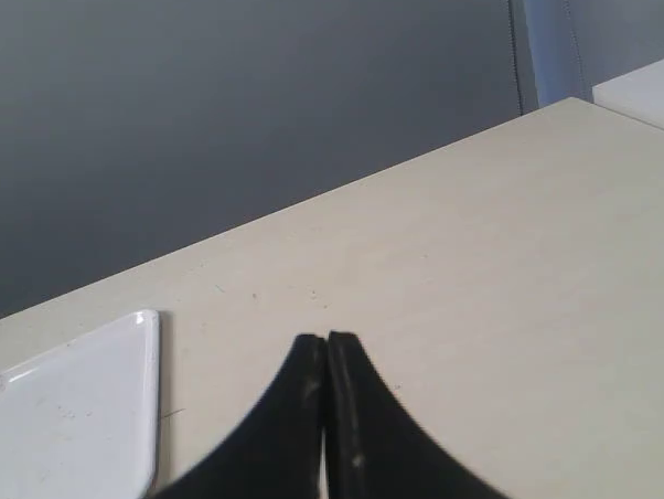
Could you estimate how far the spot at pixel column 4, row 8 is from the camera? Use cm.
approximately 73.6 centimetres
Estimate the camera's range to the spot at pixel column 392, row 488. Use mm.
approximately 65 millimetres
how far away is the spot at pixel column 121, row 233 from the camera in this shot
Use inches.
approximately 36.3 inches
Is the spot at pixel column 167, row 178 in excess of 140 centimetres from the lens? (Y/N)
N
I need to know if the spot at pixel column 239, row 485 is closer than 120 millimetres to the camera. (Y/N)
Y
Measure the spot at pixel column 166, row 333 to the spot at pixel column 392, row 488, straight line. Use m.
approximately 0.514 metres
